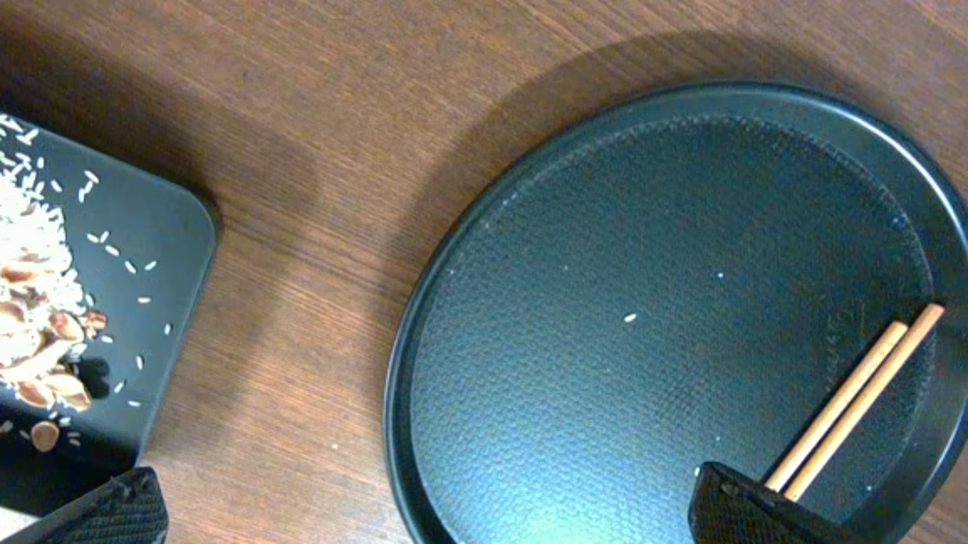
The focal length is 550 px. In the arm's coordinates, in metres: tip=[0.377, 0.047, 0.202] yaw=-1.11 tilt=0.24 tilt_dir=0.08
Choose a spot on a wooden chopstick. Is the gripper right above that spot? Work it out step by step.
Wooden chopstick: at (895, 346)
Going straight down, the gripper lands at: (397, 274)
Gap right in the picture ~ 0.312 m
Gap up in the picture ~ -0.047 m
Picture right, in the arm's axes = (cos(yaw), sin(yaw)) = (cos(-1.11), sin(-1.11)) = (0.445, -0.896)
Picture up, in the arm's axes = (-sin(yaw), cos(yaw)) = (0.896, 0.445)
Move = gap right * picture right + gap up * picture up = 0.312 * (0.445, -0.896) + (-0.047) * (0.896, 0.445) = (0.097, -0.300) m
Goal = tip + move = (0.377, 0.047) + (0.097, -0.300) = (0.474, -0.253) m
Distance to move = sqrt(0.097**2 + (-0.300)**2) = 0.315 m
Lined up (within 0.02 m)? 0.315 >= 0.02, so no
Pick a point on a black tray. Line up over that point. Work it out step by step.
Black tray: at (668, 279)
Going straight down, the gripper lands at: (397, 274)
Gap right in the picture ~ 0.157 m
Gap up in the picture ~ -0.003 m
Picture right, in the arm's axes = (cos(yaw), sin(yaw)) = (cos(-1.11), sin(-1.11)) = (0.445, -0.896)
Picture up, in the arm's axes = (-sin(yaw), cos(yaw)) = (0.896, 0.445)
Move = gap right * picture right + gap up * picture up = 0.157 * (0.445, -0.896) + (-0.003) * (0.896, 0.445) = (0.067, -0.142) m
Goal = tip + move = (0.377, 0.047) + (0.067, -0.142) = (0.444, -0.095) m
Distance to move = sqrt(0.067**2 + (-0.142)**2) = 0.157 m
Lined up to begin with (within 0.02 m)? 0.157 >= 0.02, so no
